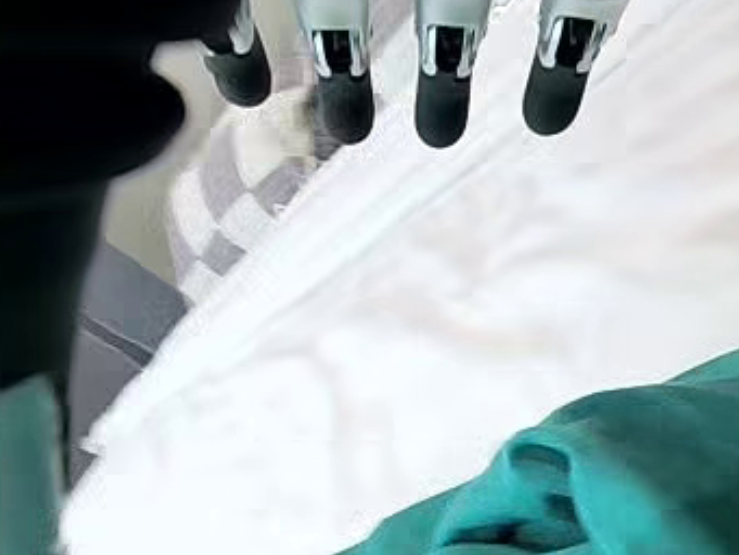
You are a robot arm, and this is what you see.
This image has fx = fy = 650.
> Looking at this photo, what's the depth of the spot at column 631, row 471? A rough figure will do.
0.11 m
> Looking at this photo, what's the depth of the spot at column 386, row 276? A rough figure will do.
0.46 m
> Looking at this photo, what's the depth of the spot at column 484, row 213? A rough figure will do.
0.42 m
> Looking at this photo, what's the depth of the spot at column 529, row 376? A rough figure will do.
0.31 m
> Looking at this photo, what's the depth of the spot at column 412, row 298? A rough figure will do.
0.42 m
